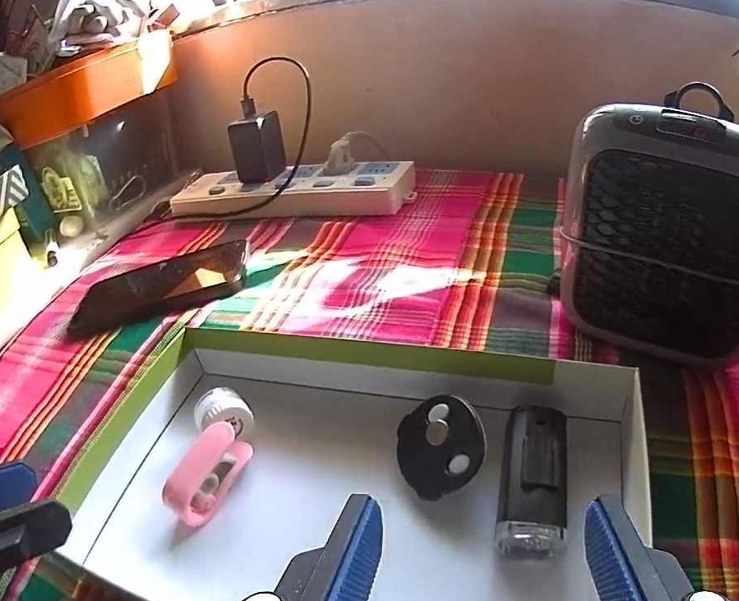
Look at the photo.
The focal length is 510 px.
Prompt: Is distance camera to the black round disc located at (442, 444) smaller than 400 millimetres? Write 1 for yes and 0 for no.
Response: 1

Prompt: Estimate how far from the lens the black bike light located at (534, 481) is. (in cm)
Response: I'd say 17.2 centimetres.

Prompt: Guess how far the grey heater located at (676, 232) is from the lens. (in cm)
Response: Looks like 20.2 centimetres.

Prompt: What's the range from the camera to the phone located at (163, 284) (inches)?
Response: Roughly 15.1 inches.

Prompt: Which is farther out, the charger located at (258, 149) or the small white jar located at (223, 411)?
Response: That's the charger.

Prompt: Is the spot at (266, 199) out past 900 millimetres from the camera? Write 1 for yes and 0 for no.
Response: 0

